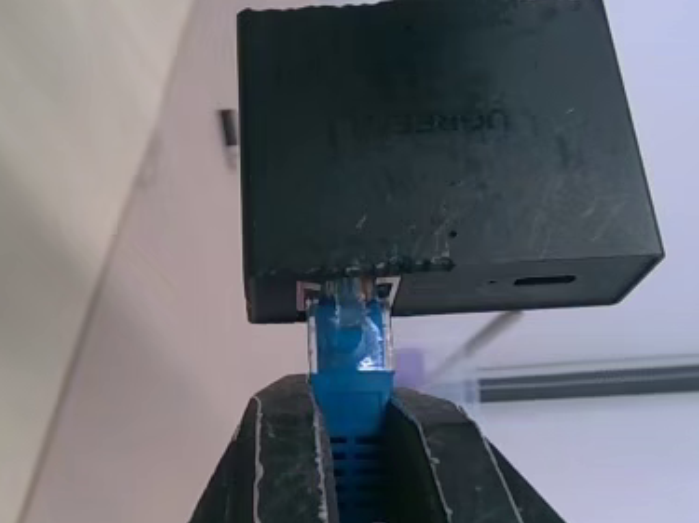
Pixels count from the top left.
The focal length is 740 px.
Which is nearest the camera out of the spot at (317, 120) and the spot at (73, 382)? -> the spot at (317, 120)
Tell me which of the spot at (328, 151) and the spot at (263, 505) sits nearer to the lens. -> the spot at (263, 505)
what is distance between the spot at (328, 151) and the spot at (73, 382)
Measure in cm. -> 17.3 centimetres
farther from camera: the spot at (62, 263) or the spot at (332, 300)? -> the spot at (62, 263)
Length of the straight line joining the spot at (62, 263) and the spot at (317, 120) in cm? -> 17.1 centimetres
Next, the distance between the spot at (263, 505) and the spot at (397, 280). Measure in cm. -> 4.3 centimetres
